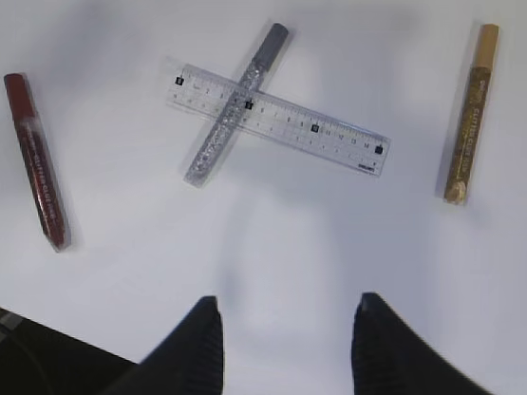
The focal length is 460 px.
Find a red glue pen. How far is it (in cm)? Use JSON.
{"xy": [37, 160], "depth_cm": 33.1}
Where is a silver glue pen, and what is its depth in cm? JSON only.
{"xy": [235, 103], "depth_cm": 33.9}
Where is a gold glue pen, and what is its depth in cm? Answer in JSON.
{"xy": [471, 112], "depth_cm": 33.4}
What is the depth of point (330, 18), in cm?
34.7
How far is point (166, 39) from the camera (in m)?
0.35
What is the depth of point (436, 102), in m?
0.35
